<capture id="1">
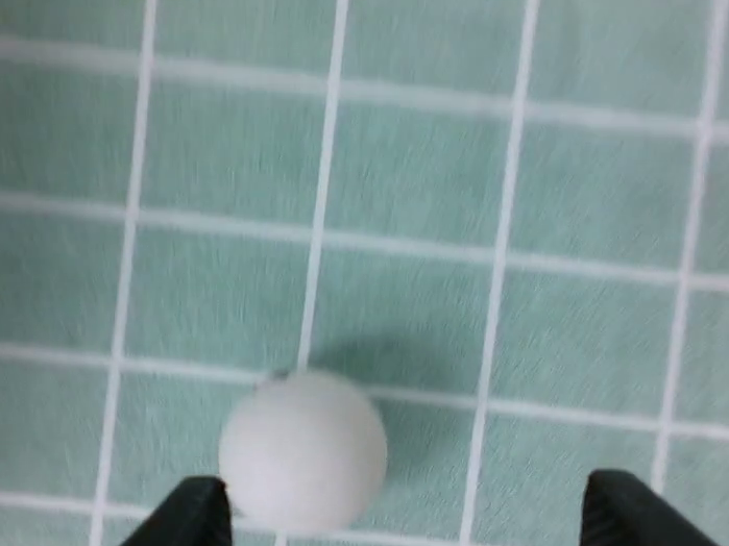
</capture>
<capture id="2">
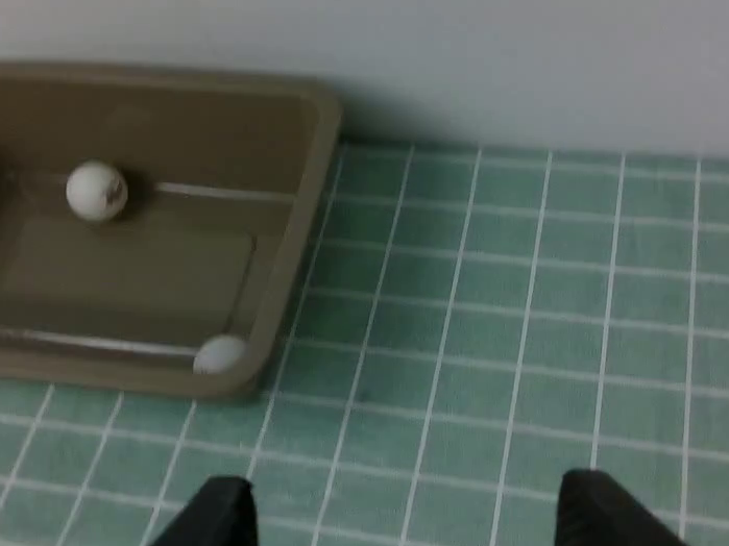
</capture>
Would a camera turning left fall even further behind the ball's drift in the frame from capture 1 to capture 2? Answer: no
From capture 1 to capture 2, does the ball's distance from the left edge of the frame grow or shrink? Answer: shrink
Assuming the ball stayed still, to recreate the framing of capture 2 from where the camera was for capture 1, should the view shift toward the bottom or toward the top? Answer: toward the bottom
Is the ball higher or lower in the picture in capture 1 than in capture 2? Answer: lower
